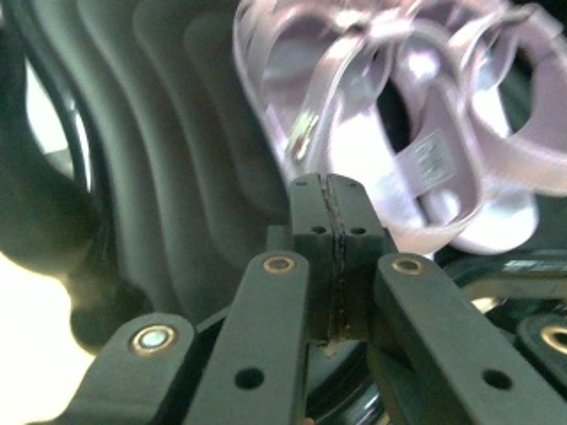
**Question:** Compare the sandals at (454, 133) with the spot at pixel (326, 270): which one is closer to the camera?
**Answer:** It looks like the spot at pixel (326, 270) is nearer.

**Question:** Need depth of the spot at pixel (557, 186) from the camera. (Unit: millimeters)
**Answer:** Approximately 131 mm.

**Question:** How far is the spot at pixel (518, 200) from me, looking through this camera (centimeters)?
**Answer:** Its depth is about 16.7 cm.

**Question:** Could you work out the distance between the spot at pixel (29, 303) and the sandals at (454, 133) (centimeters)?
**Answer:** About 32.5 cm.

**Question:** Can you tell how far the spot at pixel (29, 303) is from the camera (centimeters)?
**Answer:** 30.5 cm or so.

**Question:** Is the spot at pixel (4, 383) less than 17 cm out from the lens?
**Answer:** no

